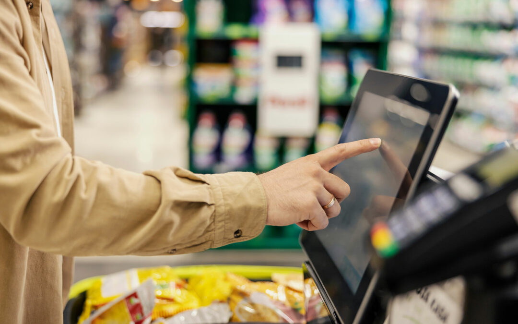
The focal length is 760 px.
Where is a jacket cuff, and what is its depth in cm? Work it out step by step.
Position in the image: (237, 207)
Edge pixels: (235, 172), (239, 241)
Apparent size = sqrt((239 - 235)^2 + (241 - 172)^2) = 69 px
True size ≈ 10.5 cm
Depth = focal length * true size / apparent size = 760 * 10.5 / 69 = 115.7 cm
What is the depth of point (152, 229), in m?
1.122
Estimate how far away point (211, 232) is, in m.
1.147
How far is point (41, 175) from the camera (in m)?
1.092
